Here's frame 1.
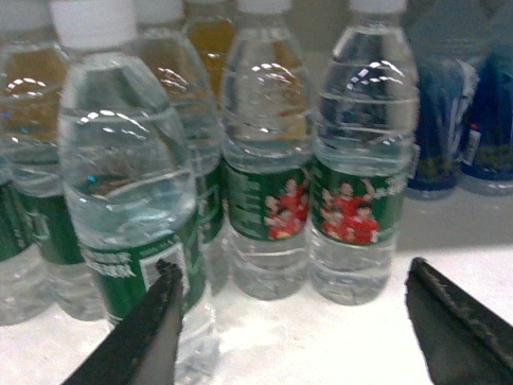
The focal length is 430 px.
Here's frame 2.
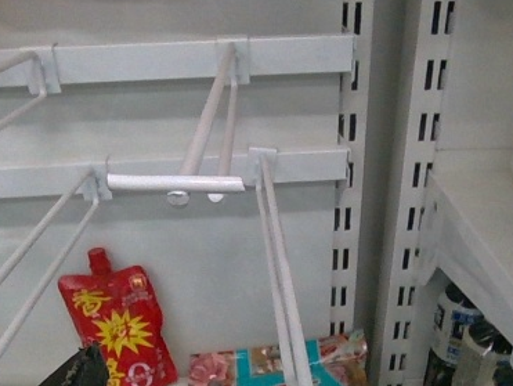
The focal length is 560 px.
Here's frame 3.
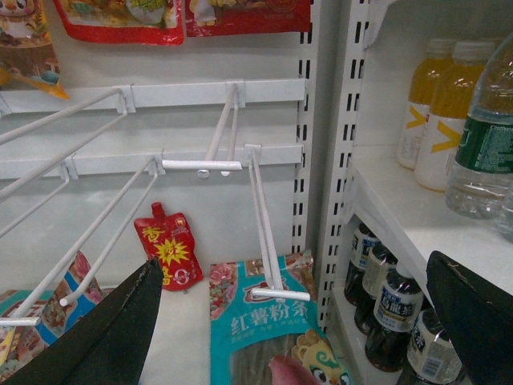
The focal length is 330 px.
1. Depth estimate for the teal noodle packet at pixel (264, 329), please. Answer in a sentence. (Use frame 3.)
The teal noodle packet at pixel (264, 329) lies at roughly 48.8 centimetres from the camera.
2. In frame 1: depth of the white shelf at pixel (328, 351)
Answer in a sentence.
The white shelf at pixel (328, 351) appears at a camera distance of 28.8 centimetres.
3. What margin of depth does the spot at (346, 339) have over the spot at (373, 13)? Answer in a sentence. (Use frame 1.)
Compared with the spot at (373, 13), the spot at (346, 339) is farther from the lens by 7.1 centimetres.
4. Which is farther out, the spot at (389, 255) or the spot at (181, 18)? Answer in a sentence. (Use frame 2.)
Comparing the spot at (181, 18) and the spot at (389, 255), the more distant object is the spot at (389, 255).
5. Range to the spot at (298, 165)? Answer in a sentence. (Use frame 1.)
Seen from the camera, the spot at (298, 165) lies at a depth of 26.5 centimetres.
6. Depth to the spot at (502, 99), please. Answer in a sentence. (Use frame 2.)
The spot at (502, 99) sits 52.0 centimetres from the camera.
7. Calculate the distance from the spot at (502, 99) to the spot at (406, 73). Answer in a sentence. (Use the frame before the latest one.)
In the real scene, the spot at (502, 99) and the spot at (406, 73) are separated by 9.4 centimetres, point to point.
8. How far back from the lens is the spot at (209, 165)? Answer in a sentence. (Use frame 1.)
Relative to the camera, the spot at (209, 165) sits at a depth of 27.0 centimetres.
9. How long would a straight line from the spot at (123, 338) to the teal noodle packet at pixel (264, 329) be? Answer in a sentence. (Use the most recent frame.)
A straight line from the spot at (123, 338) to the teal noodle packet at pixel (264, 329) would be 44.5 centimetres long.
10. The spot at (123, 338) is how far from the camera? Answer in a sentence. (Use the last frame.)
The spot at (123, 338) appears at a camera distance of 7.5 centimetres.
